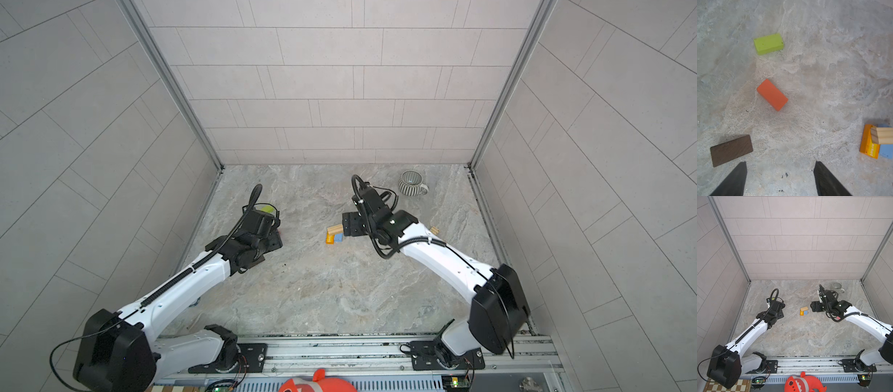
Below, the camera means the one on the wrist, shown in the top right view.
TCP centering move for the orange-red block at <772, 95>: 0.014 meters to the left and 0.006 meters up
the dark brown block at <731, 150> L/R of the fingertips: Left
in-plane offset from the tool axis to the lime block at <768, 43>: 0.024 meters to the left and 0.091 meters up
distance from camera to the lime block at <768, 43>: 0.238 meters
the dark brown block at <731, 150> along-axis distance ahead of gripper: 0.075 meters
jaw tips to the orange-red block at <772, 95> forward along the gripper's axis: 0.140 meters
